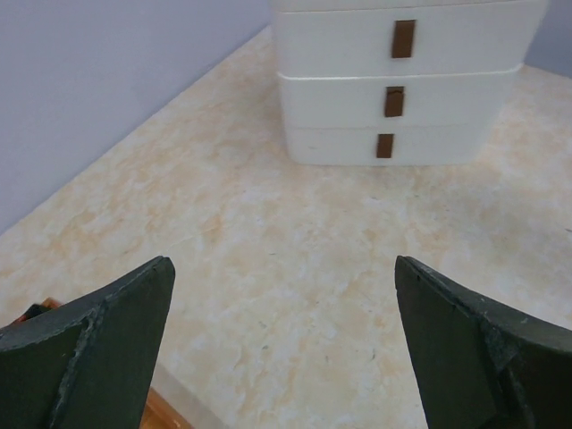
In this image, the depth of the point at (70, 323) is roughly 8.2 centimeters.
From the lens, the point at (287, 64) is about 43.1 centimeters away.
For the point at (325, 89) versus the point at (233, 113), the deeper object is the point at (233, 113).
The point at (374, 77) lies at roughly 42.7 centimeters from the camera.
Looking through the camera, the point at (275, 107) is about 64.1 centimeters away.
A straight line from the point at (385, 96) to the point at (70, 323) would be 42.9 centimeters long.
